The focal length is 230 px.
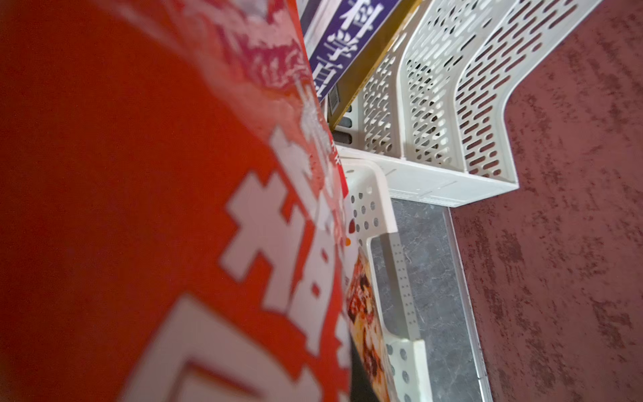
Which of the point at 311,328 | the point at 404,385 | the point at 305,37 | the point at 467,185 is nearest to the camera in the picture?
the point at 311,328

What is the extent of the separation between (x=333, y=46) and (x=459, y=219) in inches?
14.32

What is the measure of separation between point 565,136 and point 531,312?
0.206m

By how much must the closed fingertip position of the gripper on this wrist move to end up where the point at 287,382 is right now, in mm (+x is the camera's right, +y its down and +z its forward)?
(-7, -12, -45)

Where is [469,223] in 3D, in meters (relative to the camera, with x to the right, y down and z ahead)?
(0.252, 0.041, 0.372)

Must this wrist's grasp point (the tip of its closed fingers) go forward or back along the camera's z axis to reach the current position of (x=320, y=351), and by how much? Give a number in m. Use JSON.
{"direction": "back", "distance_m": 0.036}

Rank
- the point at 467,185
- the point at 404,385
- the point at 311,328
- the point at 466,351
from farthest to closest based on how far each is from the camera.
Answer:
the point at 466,351 → the point at 467,185 → the point at 404,385 → the point at 311,328

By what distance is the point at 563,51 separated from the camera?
0.264 metres

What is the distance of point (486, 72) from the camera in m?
0.316

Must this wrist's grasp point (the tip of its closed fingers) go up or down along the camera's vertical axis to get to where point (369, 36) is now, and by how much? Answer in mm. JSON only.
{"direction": "up", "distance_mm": 141}

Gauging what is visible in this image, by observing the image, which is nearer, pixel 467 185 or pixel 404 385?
pixel 404 385

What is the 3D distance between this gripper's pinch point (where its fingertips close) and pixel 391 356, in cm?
14.2

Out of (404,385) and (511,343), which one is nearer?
(404,385)

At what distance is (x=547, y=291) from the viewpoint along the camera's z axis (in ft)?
0.899

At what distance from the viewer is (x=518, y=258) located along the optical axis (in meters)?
0.304

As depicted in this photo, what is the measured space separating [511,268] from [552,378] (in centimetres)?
11.9

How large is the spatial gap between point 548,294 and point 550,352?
6.4 centimetres

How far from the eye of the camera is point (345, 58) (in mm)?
148

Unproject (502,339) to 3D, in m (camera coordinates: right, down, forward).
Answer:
(0.265, 0.190, 0.321)

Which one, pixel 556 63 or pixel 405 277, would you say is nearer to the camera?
pixel 405 277

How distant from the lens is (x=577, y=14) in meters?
0.229

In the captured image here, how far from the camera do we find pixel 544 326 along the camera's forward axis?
0.909ft

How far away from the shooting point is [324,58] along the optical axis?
147mm

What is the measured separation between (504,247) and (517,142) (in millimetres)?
137

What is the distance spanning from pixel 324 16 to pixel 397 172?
15.0cm

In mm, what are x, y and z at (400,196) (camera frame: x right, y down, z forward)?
(111, 0, 303)

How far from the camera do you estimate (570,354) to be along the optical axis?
255mm
